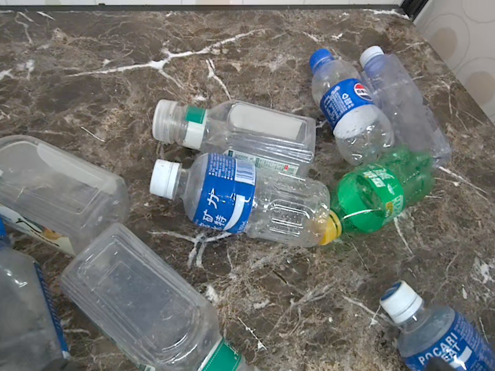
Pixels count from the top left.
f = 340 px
From the camera's view, to catch the blue label @ (227, 187) before it topples sideways into the blue-capped bottle @ (360, 125), put the support on its left or right side?

right

Looking at this photo, which side of the blue-capped bottle @ (360, 125) holds the blue label @ (227, 187), left or right?

left

